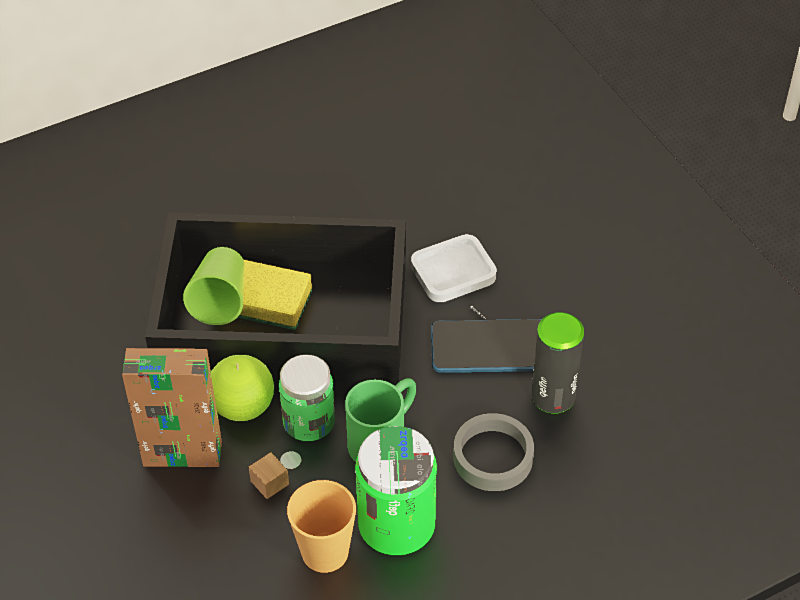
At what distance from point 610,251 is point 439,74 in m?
0.40

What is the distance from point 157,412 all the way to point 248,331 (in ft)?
0.79

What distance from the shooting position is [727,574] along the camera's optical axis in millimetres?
1775

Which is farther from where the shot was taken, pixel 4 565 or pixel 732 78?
pixel 732 78

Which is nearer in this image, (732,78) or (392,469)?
(392,469)

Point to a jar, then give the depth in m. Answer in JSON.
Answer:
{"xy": [396, 490], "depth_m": 1.691}

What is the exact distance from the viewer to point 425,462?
170.6 centimetres

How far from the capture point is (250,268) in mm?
2016

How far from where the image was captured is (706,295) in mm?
2030

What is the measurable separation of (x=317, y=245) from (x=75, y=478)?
1.403 feet

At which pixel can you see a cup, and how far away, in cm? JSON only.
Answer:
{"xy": [322, 518], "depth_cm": 179.0}

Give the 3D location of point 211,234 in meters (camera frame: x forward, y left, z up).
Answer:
(2.034, 0.239, 0.083)

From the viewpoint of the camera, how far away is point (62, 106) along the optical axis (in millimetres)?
2219

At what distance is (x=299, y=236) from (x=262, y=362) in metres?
0.19

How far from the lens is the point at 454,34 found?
2.35 metres

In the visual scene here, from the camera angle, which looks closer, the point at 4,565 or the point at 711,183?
the point at 4,565

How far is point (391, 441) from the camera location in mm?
1724

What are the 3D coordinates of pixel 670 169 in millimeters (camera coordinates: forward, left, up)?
(2171, -366, 177)

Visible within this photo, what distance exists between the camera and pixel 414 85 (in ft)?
7.48
